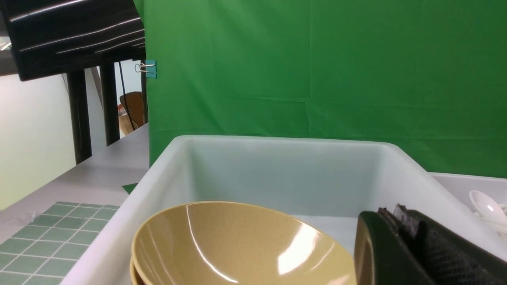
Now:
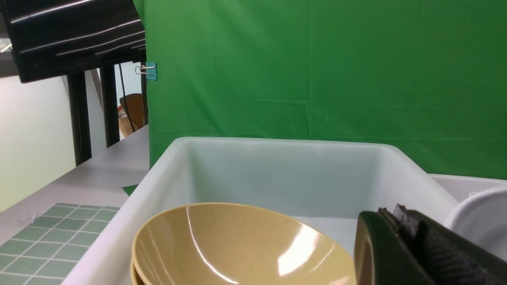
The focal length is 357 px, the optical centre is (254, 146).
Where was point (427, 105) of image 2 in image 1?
[427, 103]
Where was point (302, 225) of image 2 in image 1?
[302, 224]
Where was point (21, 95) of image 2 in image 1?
[21, 93]
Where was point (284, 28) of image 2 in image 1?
[285, 26]
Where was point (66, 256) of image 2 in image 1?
[66, 254]
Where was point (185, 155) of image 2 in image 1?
[185, 153]
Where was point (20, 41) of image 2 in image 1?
[20, 39]
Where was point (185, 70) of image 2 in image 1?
[185, 68]
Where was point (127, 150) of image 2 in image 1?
[127, 148]
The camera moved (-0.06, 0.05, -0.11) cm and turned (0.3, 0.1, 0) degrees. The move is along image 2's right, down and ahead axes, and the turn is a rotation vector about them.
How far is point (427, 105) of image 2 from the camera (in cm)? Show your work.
Same point in image 1: (427, 103)
Lens distortion: small
With the camera's turn undone = (427, 103) rotated by (-0.3, -0.1, 0) degrees = (426, 105)
Parallax in x = 426 - 427 = -1 px, too small to triangulate
Estimated depth ≈ 64.8 cm
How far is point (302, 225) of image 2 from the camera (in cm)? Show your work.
Same point in image 1: (302, 224)
Lens distortion: small
With the camera's turn undone = (302, 224) rotated by (-0.3, -0.1, 0) degrees = (301, 226)
Parallax in x = 301 - 302 = -1 px, too small to triangulate
Estimated depth ≈ 43.2 cm
